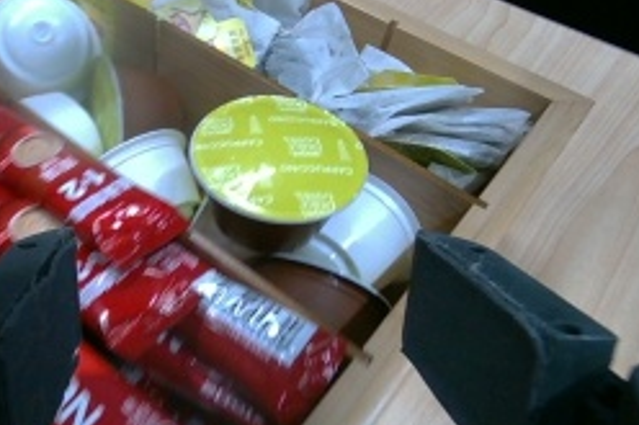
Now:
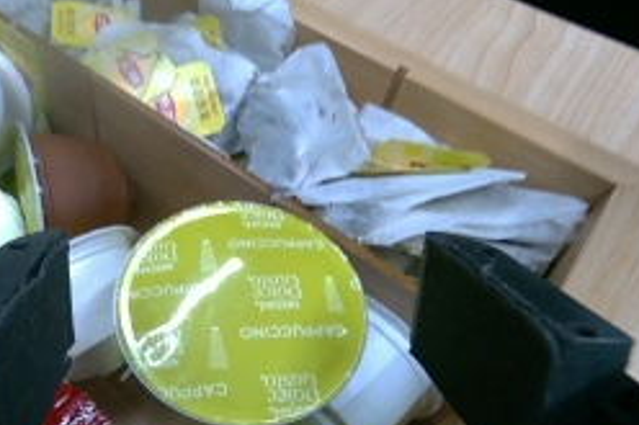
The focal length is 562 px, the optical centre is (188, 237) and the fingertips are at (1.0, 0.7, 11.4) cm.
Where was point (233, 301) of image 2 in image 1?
[274, 150]
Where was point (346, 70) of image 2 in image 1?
[351, 22]
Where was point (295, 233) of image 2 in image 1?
[315, 115]
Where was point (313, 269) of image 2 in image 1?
[329, 135]
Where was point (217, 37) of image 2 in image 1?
[249, 1]
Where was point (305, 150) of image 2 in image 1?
[319, 77]
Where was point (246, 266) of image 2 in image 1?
[282, 131]
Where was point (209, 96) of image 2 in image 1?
[244, 44]
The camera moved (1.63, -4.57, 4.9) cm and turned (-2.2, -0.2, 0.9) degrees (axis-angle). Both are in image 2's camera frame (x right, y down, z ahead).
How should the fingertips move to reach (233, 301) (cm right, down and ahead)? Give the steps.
Same point in image 1: (274, 150)
Lens distortion: small
With the camera's turn undone = (274, 150) rotated by (2.2, 0.2, -0.9) degrees = (275, 126)
Disparity in y = 126 - 301 = -175 px
Pixels from centre = 126 - 237 = -111 px
Depth = (focal length × move down - pixels from centre × move ahead) / disparity = (562 × (-4.57) - (-111) × 4.9) / (-175) = (-2568.34 - (-543.9)) / (-175) = -2024.44 / (-175) = 11.6 cm
Right of the camera = (x - centre x) × depth / focal length = (233 - 188) × 11.6 / 562 = 0.9 cm
Down from the camera = (y - centre y) × depth / focal length = (301 - 237) × 11.6 / 562 = 1.3 cm
Offset = (right, down, depth) - fingertips = (0.9, 1.3, 11.6) - (1.0, 0.7, 11.4) = (-0.1, 0.6, 0.2) cm
Between the fingers? yes
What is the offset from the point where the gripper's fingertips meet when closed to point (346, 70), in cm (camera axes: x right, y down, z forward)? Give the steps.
Same point in image 1: (351, 22)
Lens distortion: small
With the camera's turn undone = (351, 22) rotated by (2.2, 0.2, -0.9) degrees = (352, -6)
Disparity in y = -6 - 70 = -76 px
Pixels from centre = -6 - 237 = -243 px
Depth = (focal length × move down - pixels from centre × move ahead) / disparity = (562 × (-4.57) - (-243) × 4.9) / (-76) = (-2568.34 - (-1190.7)) / (-76) = -1377.64 / (-76) = 18.1 cm
Right of the camera = (x - centre x) × depth / focal length = (346 - 188) × 18.1 / 562 = 5.1 cm
Down from the camera = (y - centre y) × depth / focal length = (70 - 237) × 18.1 / 562 = -5.4 cm
Offset = (right, down, depth) - fingertips = (5.1, -5.4, 18.1) - (1.0, 0.7, 11.4) = (4.1, -6.1, 6.7) cm
Between the fingers? no
